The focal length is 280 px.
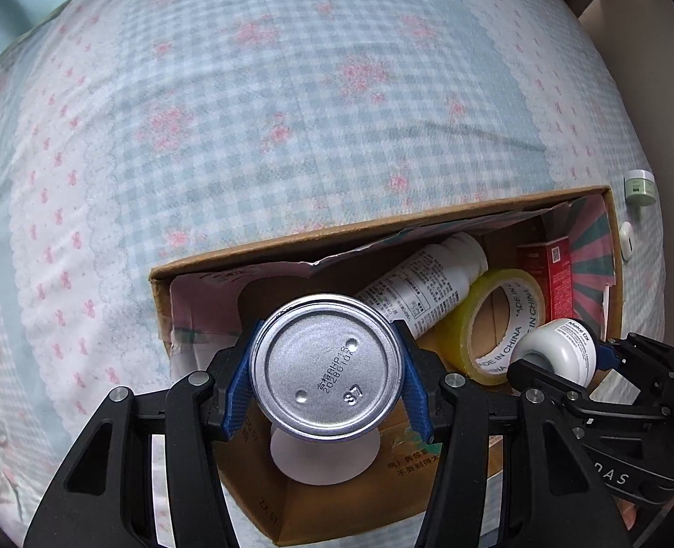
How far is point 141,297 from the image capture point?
0.180 metres

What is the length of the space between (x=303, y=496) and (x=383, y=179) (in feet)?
0.780

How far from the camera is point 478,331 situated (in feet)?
0.738

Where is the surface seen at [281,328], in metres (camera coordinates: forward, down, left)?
(0.094, 0.019, 0.019)

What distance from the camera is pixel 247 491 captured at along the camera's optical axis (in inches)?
4.40

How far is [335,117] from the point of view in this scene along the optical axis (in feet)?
0.647

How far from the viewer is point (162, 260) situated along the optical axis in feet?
0.596

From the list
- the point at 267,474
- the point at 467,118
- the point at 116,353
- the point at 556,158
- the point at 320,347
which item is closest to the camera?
the point at 320,347

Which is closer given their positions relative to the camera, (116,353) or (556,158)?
(116,353)

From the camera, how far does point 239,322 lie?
0.175 meters

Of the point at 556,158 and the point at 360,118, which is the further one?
the point at 556,158

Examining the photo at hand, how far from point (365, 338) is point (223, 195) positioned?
15.1 centimetres

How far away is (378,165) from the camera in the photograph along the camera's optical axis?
20.5cm

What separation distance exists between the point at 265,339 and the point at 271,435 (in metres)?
0.092

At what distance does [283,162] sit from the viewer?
0.193m

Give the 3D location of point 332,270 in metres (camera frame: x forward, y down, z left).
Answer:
(0.198, -0.003, 0.003)

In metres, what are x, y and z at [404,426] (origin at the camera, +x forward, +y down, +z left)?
(0.203, 0.124, -0.055)

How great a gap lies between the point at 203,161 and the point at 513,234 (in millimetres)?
271

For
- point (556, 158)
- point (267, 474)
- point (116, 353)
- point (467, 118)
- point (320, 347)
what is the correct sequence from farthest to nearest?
1. point (556, 158)
2. point (467, 118)
3. point (116, 353)
4. point (267, 474)
5. point (320, 347)

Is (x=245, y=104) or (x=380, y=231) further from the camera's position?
(x=245, y=104)

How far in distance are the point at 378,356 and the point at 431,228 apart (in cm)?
6.9

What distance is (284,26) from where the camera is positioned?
0.184 m

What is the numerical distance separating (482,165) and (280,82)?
0.191m
